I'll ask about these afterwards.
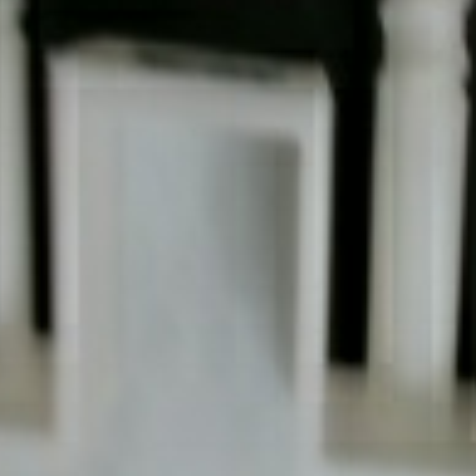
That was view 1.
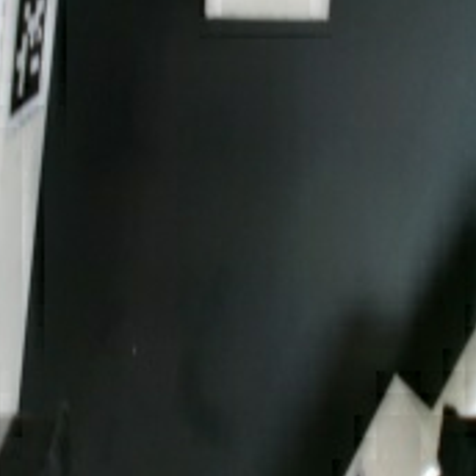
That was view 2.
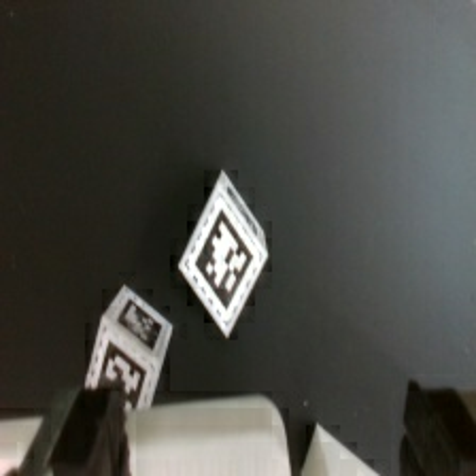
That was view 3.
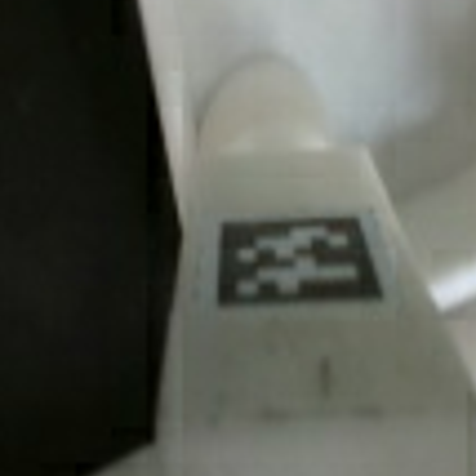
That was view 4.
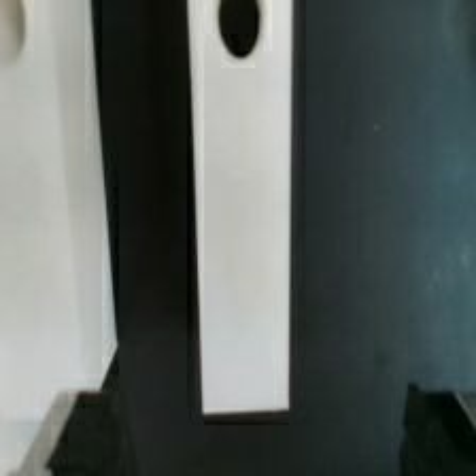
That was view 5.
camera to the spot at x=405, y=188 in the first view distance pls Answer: 0.120 m
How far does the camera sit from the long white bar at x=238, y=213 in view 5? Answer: 0.109 m
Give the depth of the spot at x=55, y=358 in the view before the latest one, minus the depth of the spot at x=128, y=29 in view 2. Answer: 0.030 m
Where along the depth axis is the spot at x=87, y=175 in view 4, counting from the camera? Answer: 0.158 m
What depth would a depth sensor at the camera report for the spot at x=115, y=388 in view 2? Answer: 0.164 m
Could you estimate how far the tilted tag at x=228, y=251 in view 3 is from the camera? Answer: 0.158 m
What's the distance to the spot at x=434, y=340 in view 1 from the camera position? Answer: 0.123 m
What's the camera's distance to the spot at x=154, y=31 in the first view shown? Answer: 0.138 m
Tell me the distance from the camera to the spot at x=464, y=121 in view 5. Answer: 0.137 m
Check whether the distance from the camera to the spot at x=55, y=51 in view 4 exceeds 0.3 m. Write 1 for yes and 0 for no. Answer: 0
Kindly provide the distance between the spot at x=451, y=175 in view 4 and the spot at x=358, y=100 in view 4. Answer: 0.025 m
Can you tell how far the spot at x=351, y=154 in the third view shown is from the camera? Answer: 0.182 m
